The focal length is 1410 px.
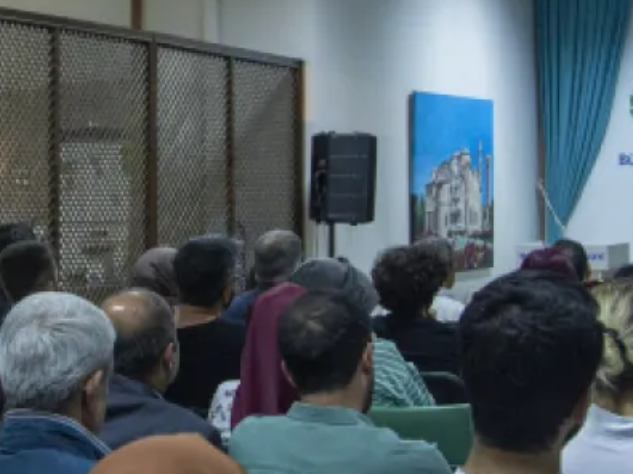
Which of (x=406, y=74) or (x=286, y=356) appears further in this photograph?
(x=406, y=74)

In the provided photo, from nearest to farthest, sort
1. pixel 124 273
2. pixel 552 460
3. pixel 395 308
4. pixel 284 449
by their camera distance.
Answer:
pixel 552 460 → pixel 284 449 → pixel 395 308 → pixel 124 273

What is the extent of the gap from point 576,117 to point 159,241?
5081 millimetres

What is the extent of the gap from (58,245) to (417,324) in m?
2.97

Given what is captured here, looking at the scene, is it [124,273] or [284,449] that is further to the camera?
[124,273]

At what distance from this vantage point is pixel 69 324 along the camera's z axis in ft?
8.12

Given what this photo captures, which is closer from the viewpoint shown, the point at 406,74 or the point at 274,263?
the point at 274,263

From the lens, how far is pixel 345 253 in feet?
30.8

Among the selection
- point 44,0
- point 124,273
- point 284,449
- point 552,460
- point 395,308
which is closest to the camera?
point 552,460

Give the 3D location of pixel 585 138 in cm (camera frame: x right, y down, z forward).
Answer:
(222, -82, 1179)

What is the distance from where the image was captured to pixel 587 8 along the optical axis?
1174 cm

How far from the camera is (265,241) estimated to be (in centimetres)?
536

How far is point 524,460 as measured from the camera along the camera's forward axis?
6.15ft

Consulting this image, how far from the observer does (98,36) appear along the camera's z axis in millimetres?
7448

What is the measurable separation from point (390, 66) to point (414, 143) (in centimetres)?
59

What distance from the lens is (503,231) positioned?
11436mm

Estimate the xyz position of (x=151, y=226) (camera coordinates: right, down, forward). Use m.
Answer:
(-0.91, -0.06, 7.75)

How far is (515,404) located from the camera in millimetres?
1870

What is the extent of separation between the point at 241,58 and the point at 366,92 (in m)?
1.22

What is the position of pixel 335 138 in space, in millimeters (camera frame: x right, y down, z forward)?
(119, -623, 8922)

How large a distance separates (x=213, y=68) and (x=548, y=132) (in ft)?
14.3

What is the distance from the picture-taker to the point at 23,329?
8.16 ft

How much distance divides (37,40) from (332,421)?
489 cm
